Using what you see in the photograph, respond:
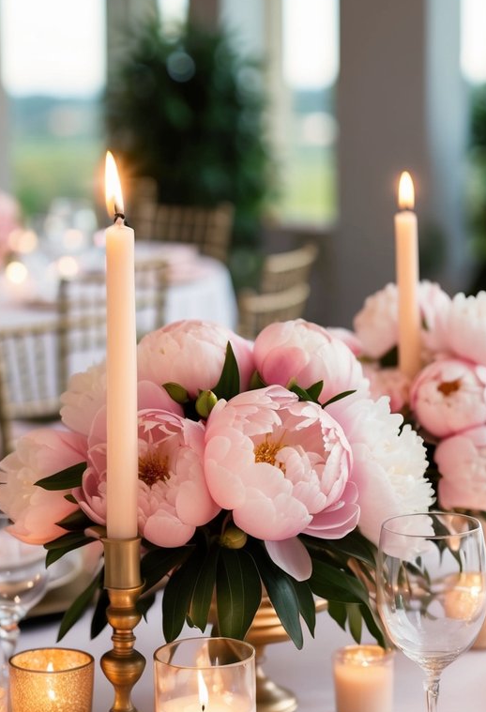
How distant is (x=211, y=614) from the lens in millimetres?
1151

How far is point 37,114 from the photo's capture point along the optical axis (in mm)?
7629

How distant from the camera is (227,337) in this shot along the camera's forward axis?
1.14 metres

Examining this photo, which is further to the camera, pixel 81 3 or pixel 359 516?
pixel 81 3

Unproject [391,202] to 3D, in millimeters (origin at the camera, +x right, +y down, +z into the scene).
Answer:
(807, -835, 7002)

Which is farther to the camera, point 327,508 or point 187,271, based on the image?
point 187,271

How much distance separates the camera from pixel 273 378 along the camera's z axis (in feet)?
3.70

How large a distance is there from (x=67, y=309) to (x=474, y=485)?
2.16 metres

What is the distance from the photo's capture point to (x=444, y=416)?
4.20 ft

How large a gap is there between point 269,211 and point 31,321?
169 inches

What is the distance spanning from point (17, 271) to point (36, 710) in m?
3.20

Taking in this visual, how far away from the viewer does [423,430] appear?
1320 mm

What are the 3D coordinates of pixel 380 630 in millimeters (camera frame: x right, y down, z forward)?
(119, 238, 1122)

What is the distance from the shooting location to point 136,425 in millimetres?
993

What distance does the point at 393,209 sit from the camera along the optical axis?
22.9 feet

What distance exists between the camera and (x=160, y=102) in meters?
7.08

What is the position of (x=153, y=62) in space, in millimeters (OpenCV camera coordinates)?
(-491, -1610, 7097)

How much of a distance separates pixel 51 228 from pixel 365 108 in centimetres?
293

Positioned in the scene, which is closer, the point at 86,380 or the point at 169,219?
the point at 86,380

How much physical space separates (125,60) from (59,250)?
137 inches

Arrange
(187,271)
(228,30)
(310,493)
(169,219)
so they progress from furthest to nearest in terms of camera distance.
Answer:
(228,30), (169,219), (187,271), (310,493)

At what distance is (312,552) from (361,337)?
42cm

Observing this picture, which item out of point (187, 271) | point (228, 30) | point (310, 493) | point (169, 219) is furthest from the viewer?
point (228, 30)
